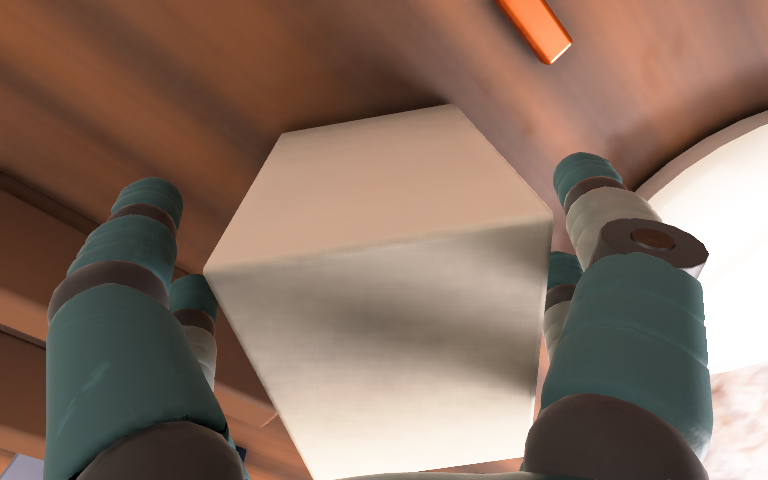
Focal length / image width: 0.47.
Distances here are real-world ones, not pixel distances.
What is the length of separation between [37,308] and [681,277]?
176 mm

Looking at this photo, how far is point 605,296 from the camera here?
0.197 ft

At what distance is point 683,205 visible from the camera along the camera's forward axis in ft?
0.517

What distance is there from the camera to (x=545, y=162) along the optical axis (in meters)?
0.161

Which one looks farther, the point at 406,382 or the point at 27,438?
the point at 27,438

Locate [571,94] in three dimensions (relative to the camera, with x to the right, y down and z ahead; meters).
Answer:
(0.073, -0.057, 0.146)

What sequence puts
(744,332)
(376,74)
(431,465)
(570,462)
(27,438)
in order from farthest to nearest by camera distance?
1. (744,332)
2. (27,438)
3. (376,74)
4. (431,465)
5. (570,462)

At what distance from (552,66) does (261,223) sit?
0.404ft

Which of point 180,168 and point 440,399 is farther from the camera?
point 180,168

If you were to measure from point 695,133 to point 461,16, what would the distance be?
113mm

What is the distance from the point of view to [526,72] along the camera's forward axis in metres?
0.141

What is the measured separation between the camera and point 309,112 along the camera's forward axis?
0.145m

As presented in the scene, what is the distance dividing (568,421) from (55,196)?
200 millimetres

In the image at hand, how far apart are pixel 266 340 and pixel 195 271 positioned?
0.118 meters

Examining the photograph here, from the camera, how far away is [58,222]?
147 mm

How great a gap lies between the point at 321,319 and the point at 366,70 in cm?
9.8

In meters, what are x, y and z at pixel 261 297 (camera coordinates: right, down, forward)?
(-0.025, 0.012, 0.077)

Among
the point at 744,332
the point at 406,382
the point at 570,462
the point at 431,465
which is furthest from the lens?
the point at 744,332

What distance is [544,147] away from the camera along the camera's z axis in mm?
158

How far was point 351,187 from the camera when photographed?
0.094 m

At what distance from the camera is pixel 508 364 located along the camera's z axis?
0.305 feet

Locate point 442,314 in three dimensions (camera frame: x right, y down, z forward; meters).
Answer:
(0.013, 0.016, 0.082)

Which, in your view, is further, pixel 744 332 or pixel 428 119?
pixel 744 332
